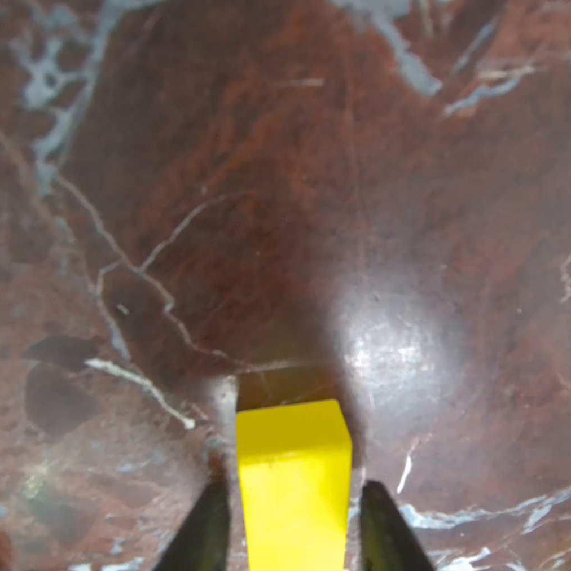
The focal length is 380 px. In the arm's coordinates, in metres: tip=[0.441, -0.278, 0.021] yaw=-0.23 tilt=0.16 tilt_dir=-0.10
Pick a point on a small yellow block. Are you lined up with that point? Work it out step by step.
Small yellow block: at (294, 449)
Going straight down, the gripper lands at: (294, 502)
Gap right in the picture ≈ -0.001 m
Gap up in the picture ≈ 0.023 m
Picture right, in the arm's axes = (cos(yaw), sin(yaw)) = (cos(-0.23), sin(-0.23)) = (0.974, -0.228)
Picture up, in the arm's axes = (-sin(yaw), cos(yaw)) = (0.228, 0.974)
Move = gap right × picture right + gap up × picture up = -0.001 × (0.974, -0.228) + 0.023 × (0.228, 0.974) = (0.004, 0.023) m
New position = tip + move = (0.441, -0.278) + (0.004, 0.023) = (0.445, -0.255) m
Length of the move = √(0.004² + 0.023²) = 0.023 m
Lined up (within 0.02 m)? 0.023 ≥ 0.02, so no
